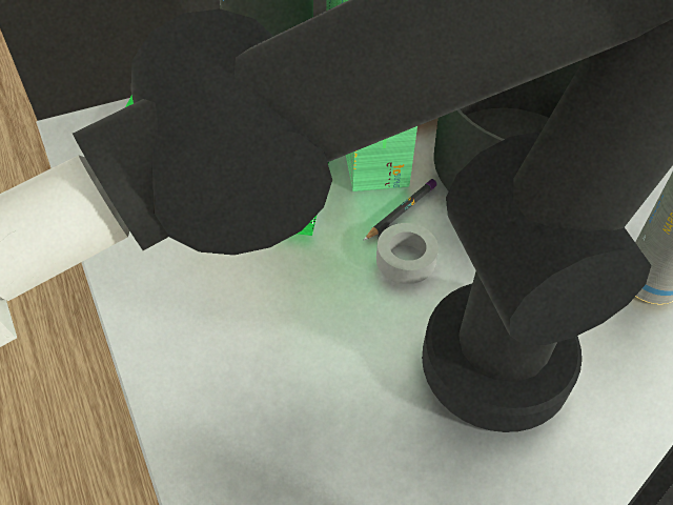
Query: Work out how far the point at (3,199) is from the pencil at pixel (402,208). I need it in inches. A rough figure will do. Digits only.
Result: 15
Query: Can you tell how far the pencil at pixel (402,208) is from the camera, in inches? A rough figure will do. Digits only.
Result: 26
Query: Report the point-to-point distance between the point at (426,298) and the point at (76,420). I need it in inches. A rough figure will do. Digits only.
Result: 41
